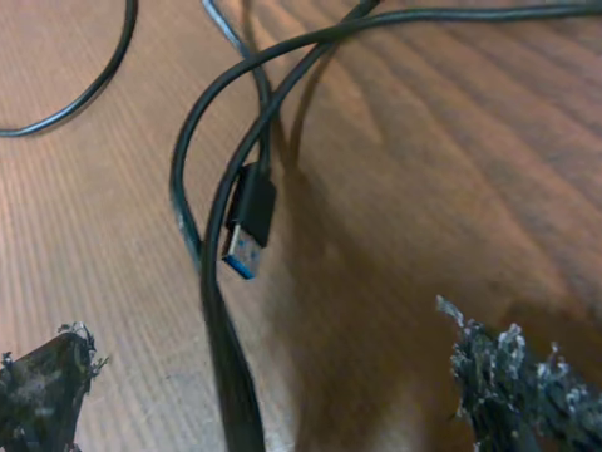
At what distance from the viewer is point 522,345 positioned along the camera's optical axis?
4.38 inches

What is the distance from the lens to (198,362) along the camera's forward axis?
14.3 cm

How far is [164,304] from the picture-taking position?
157 mm

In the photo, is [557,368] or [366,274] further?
[366,274]

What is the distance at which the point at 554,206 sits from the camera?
0.396 feet

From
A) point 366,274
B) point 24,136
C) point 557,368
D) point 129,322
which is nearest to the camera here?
point 557,368

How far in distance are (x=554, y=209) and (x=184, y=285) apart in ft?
0.410

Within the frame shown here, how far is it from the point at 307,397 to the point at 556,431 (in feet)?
0.231

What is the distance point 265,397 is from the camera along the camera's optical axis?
13.1cm

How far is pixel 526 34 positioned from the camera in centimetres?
14.2

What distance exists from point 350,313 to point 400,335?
0.053 feet

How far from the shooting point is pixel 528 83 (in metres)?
0.136

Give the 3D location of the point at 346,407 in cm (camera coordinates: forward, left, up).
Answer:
(12.1, -1.3, -5.3)

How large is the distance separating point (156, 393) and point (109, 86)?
172 mm

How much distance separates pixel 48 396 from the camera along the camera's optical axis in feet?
0.228

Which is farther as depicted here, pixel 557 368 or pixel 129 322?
pixel 129 322

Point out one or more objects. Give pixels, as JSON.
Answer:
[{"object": "black cable", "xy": [221, 339]}]

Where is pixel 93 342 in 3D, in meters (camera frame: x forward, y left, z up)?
(0.164, 0.088, -0.049)
